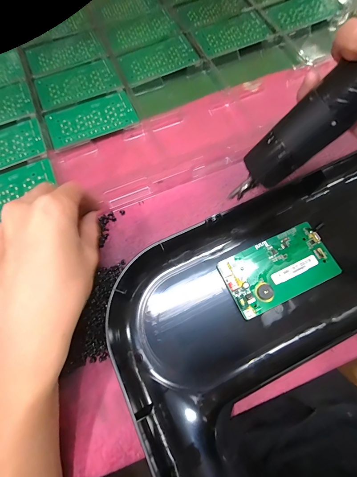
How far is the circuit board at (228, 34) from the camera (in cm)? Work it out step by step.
Edge pixels: (200, 46), (265, 23)
Actual span ≈ 10.2 cm
Span in pixels = √((265 - 200)² + (46 - 23)²) = 69 px
Focal length ≈ 260 px
Distance = focal length × actual span / span in pixels = 260 × 10.2 / 69 = 38.4 cm
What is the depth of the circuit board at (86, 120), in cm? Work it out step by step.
Edge pixels: (49, 134), (133, 107)
Actual span ≈ 10.9 cm
Span in pixels = √((133 - 49)² + (134 - 107)²) = 88 px
Distance = focal length × actual span / span in pixels = 260 × 10.9 / 88 = 32.2 cm
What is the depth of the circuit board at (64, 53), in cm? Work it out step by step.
Edge pixels: (29, 63), (99, 42)
Actual span ≈ 10.5 cm
Span in pixels = √((99 - 29)² + (63 - 42)²) = 73 px
Distance = focal length × actual span / span in pixels = 260 × 10.5 / 73 = 37.4 cm
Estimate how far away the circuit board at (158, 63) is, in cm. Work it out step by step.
Edge pixels: (124, 73), (192, 48)
Actual span ≈ 10.3 cm
Span in pixels = √((192 - 124)² + (73 - 48)²) = 72 px
Distance = focal length × actual span / span in pixels = 260 × 10.3 / 72 = 37.2 cm
